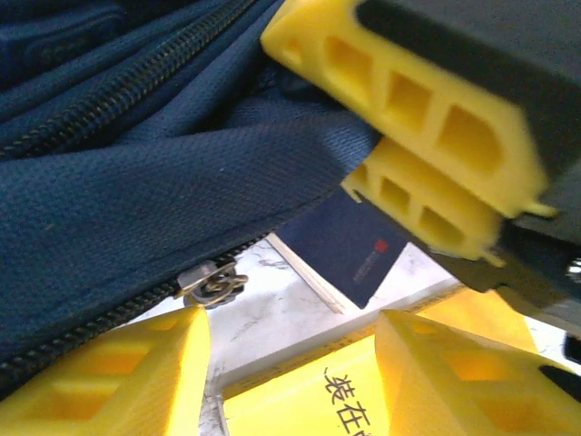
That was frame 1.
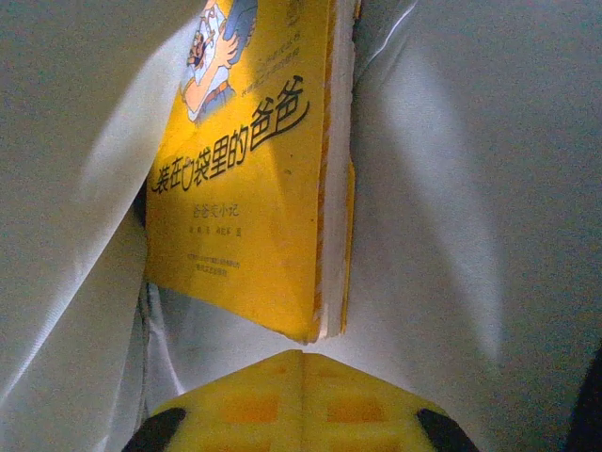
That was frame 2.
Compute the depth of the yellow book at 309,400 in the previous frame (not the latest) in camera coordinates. 169 millimetres.
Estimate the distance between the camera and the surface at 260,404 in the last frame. Depth: 71 millimetres.
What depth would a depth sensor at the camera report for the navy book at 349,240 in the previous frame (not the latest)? 194 millimetres or so.
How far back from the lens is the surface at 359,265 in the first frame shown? I'd estimate 189 millimetres.
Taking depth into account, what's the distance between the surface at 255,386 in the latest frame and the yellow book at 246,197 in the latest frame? That's roughly 71 millimetres.
